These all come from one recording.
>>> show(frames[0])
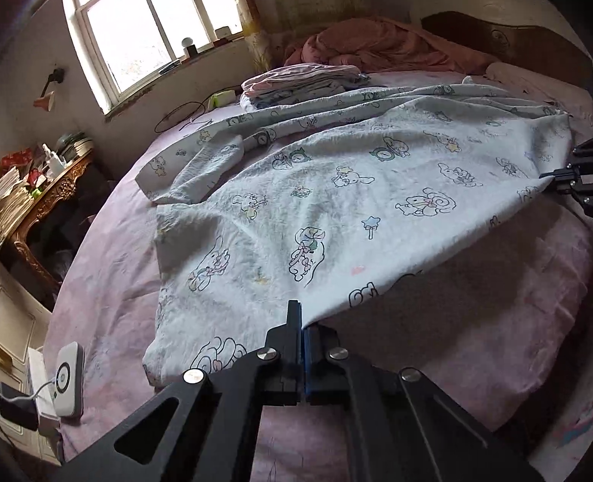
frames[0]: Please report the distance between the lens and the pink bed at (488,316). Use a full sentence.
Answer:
The pink bed at (488,316) appears at a camera distance of 10 centimeters.
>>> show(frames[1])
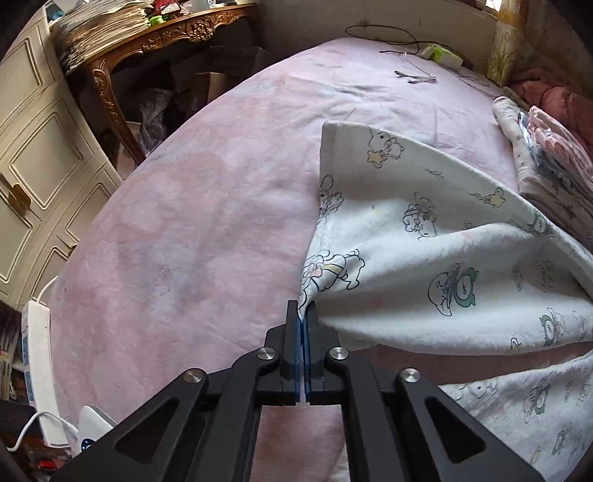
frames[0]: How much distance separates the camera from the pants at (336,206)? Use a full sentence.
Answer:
The estimated depth of the pants at (336,206) from the camera is 19 centimeters.
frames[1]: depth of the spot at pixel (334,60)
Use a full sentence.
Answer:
The spot at pixel (334,60) appears at a camera distance of 47 centimeters.
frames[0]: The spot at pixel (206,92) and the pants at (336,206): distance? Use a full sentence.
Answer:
The distance from the spot at pixel (206,92) to the pants at (336,206) is 131 centimeters.
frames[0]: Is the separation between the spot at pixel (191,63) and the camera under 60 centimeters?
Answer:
No.
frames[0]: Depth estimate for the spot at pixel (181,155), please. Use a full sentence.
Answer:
The spot at pixel (181,155) has a depth from the camera of 40 centimeters.
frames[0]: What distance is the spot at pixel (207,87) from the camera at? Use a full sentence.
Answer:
The estimated depth of the spot at pixel (207,87) from the camera is 104 centimeters.
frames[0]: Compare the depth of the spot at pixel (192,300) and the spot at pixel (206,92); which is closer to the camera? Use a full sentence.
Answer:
Checking the spot at pixel (192,300) against the spot at pixel (206,92), the one with less depth is the spot at pixel (192,300).
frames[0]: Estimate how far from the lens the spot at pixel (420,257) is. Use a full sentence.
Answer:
From the look of it, the spot at pixel (420,257) is 12 centimeters from the camera.
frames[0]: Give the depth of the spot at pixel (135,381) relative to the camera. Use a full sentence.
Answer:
The distance from the camera to the spot at pixel (135,381) is 13 centimeters.
